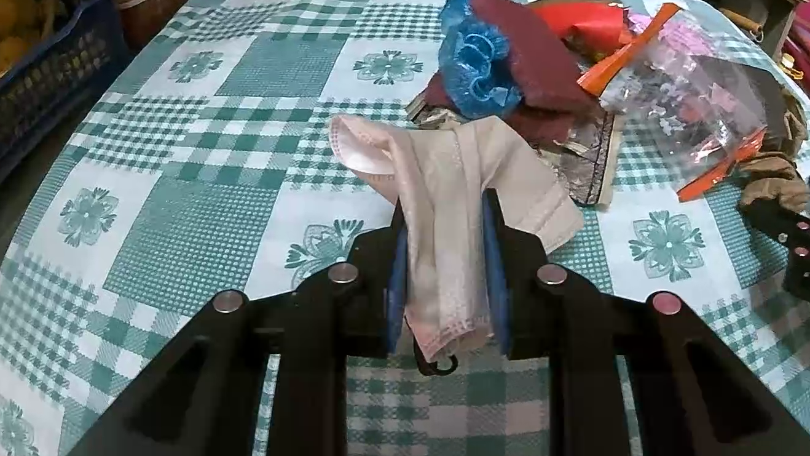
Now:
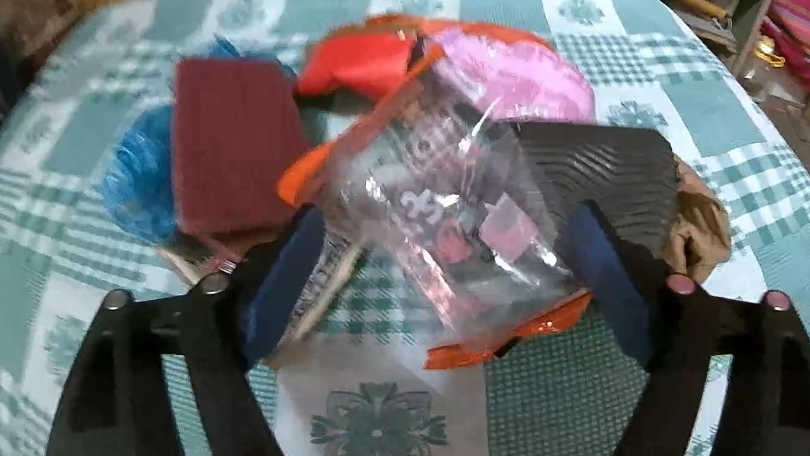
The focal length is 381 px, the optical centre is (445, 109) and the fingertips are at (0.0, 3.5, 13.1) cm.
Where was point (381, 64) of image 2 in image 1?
[605, 22]
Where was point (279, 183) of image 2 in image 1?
[580, 82]
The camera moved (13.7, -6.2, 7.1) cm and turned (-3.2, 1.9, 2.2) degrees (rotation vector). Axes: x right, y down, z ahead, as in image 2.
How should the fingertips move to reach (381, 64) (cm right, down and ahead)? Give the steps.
Match in image 1: (605, 22)
Lens distortion: too large to triangulate
Depth by eye ≈ 18.6 cm
Right of the camera = (x − centre x) × depth / focal length = (381 − 445) × 18.6 / 381 = -3.1 cm
Down from the camera = (y − centre y) × depth / focal length = (64 − 109) × 18.6 / 381 = -2.2 cm
From the fingertips = (right, down, depth) − fingertips = (-3.1, -2.2, 18.6) − (0.0, 3.5, 13.1) = (-3.1, -5.7, 5.5) cm
If I closed now, would that point be between the fingertips? no
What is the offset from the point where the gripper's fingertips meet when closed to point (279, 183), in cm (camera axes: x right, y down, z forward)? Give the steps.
Match in image 1: (580, 82)
Lens distortion: too large to triangulate
Depth by eye ≈ 14.4 cm
Right of the camera ≈ -6.9 cm
Down from the camera ≈ 3.0 cm
From the fingertips = (right, down, depth) − fingertips = (-6.9, 3.0, 14.4) − (0.0, 3.5, 13.1) = (-6.9, -0.5, 1.3) cm
If I closed now, would that point be between the fingertips? no
